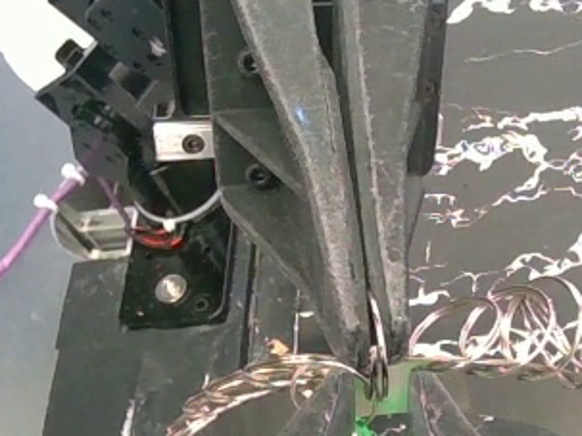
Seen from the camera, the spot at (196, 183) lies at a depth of forty-eight centimetres.
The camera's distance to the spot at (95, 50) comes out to thirty-nine centimetres.
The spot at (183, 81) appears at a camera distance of twenty-one centimetres.
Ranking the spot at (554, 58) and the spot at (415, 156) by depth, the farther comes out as the spot at (554, 58).
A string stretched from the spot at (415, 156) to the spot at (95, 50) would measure twenty-four centimetres.
